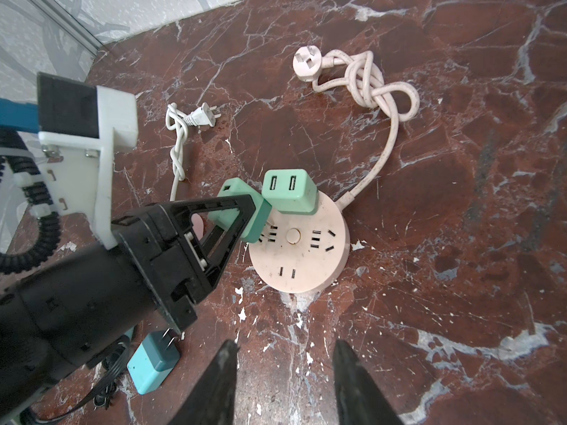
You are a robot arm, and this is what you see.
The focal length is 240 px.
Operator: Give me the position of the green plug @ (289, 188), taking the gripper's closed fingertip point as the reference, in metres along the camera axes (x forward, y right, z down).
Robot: 0.108, 0.007, -0.071
